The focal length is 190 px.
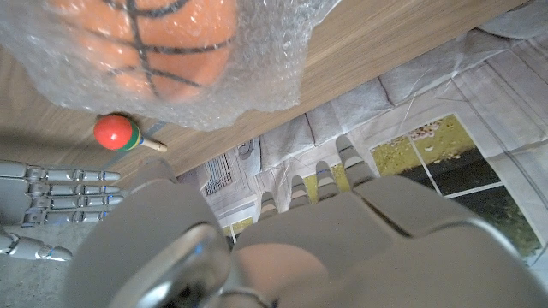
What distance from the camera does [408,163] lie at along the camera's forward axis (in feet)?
1.196

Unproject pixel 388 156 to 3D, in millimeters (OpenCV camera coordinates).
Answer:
(243, -5, 391)

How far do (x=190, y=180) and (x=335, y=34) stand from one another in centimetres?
67.2

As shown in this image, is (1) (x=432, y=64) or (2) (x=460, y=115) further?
(1) (x=432, y=64)

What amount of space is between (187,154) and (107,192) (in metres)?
0.236

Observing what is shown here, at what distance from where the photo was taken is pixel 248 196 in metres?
0.608

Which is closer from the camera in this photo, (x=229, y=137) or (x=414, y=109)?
(x=414, y=109)

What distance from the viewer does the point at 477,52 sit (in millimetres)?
346

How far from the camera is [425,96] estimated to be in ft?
1.232

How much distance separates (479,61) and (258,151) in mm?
506

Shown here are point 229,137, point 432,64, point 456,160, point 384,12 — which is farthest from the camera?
point 229,137

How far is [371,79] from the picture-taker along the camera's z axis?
44.0 centimetres

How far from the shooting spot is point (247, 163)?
24.33 inches

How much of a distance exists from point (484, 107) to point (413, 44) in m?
0.153

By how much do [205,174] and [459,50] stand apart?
734 mm

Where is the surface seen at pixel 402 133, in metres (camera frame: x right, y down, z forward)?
(0.266, -0.047, 0.384)

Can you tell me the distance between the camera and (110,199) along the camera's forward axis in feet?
1.148

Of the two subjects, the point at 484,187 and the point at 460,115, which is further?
the point at 460,115

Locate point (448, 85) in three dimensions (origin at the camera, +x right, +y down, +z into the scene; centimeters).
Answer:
(33.6, -12.6, 35.9)

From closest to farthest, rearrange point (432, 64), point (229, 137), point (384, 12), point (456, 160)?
point (384, 12) → point (456, 160) → point (432, 64) → point (229, 137)

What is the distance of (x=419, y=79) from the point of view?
0.387 m

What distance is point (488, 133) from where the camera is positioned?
1.017ft

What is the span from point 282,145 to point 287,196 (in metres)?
0.133
